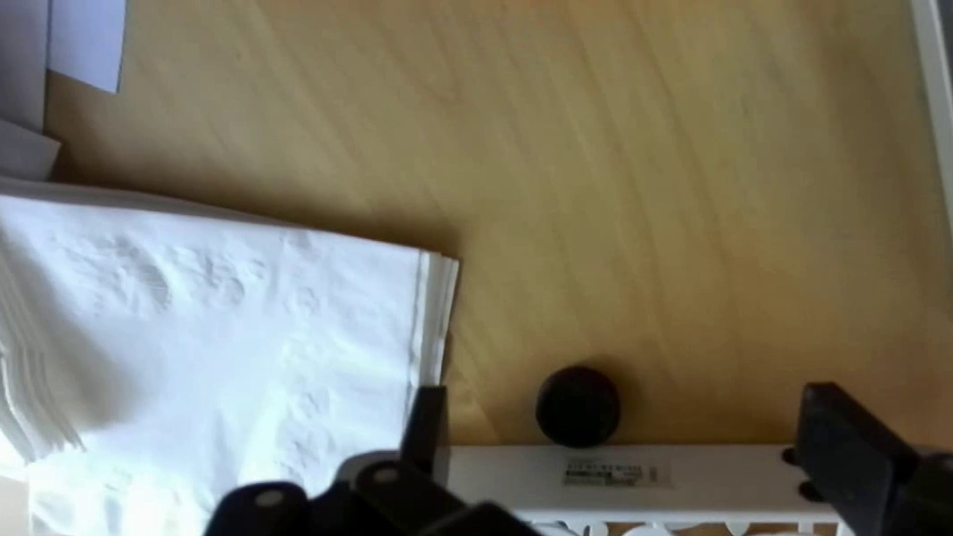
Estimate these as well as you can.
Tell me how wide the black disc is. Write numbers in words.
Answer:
Thirty-one millimetres
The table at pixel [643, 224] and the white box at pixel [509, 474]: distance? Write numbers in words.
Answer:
One hundred two millimetres
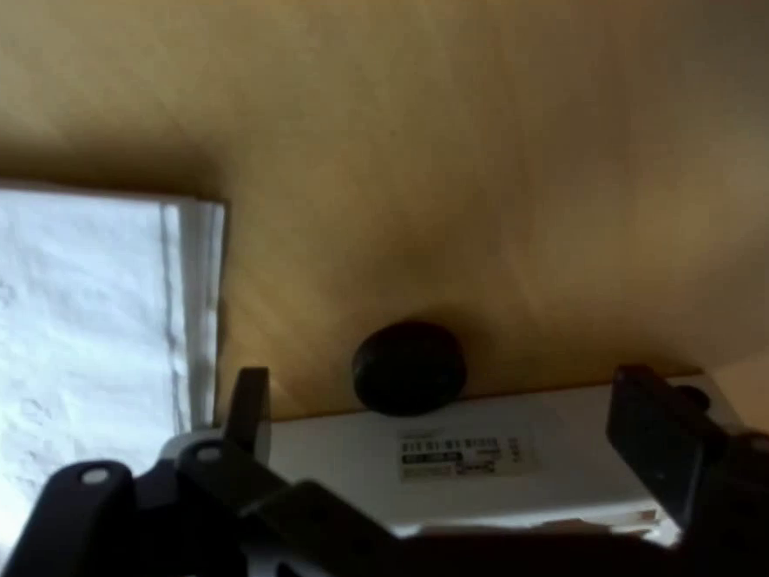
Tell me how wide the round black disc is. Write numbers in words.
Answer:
Thirty millimetres
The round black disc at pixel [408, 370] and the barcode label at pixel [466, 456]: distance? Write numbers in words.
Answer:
Thirty-one millimetres
